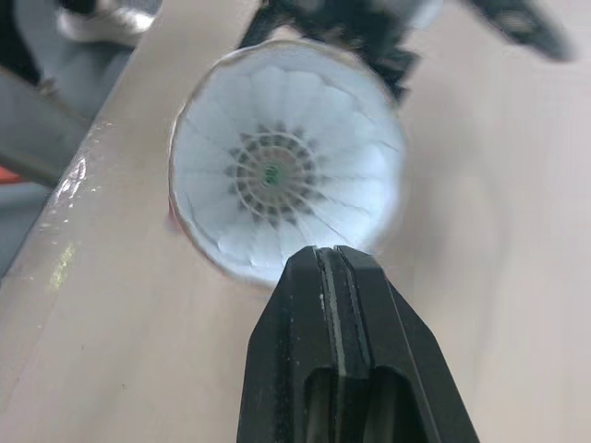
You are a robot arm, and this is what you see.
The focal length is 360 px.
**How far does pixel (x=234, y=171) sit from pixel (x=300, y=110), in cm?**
About 3.5 cm

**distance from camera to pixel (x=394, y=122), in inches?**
About 5.2 in

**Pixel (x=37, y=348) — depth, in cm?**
About 18.4 cm

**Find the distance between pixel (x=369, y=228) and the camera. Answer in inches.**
About 5.5 in

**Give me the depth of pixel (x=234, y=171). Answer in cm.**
About 14.1 cm

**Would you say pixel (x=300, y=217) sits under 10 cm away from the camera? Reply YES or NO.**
NO

